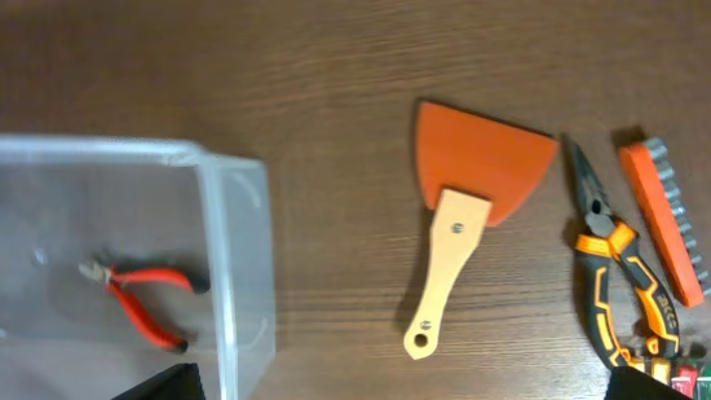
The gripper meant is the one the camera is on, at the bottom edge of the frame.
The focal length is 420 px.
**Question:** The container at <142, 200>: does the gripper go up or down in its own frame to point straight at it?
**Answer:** It's down in the gripper's frame.

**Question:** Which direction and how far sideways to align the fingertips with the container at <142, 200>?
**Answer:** Looks like 211 millimeters to the left.

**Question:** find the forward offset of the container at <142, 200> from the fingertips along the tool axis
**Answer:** 247 millimeters forward.

